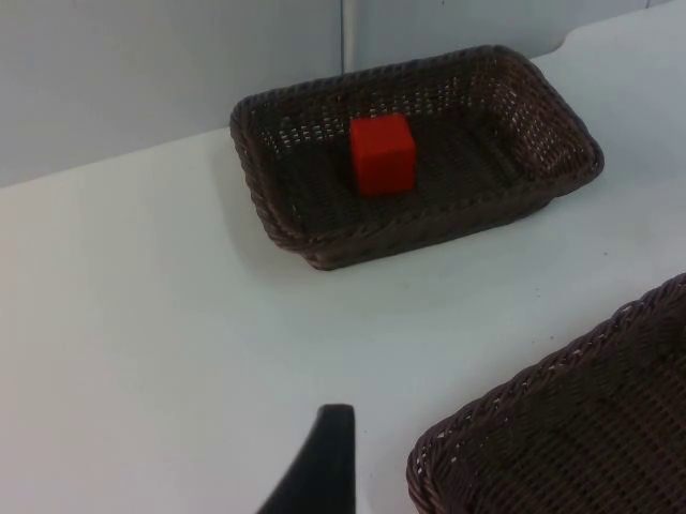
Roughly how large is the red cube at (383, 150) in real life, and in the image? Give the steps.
Real size ~ 6.8 cm
Endpoints: (379, 117), (389, 194)
Size in the image = sqrt((389 - 379)**2 + (194 - 117)**2) = 78 px
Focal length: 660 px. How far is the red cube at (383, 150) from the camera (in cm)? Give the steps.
Depth = focal length * real size / size in the image = 660 * 6.8 / 78 = 57.5 cm
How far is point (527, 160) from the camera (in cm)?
62.0
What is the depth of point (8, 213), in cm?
61.4
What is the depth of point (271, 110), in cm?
60.5
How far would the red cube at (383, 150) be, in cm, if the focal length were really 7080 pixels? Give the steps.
Depth = focal length * real size / size in the image = 7080 * 6.8 / 78 = 617.2 cm
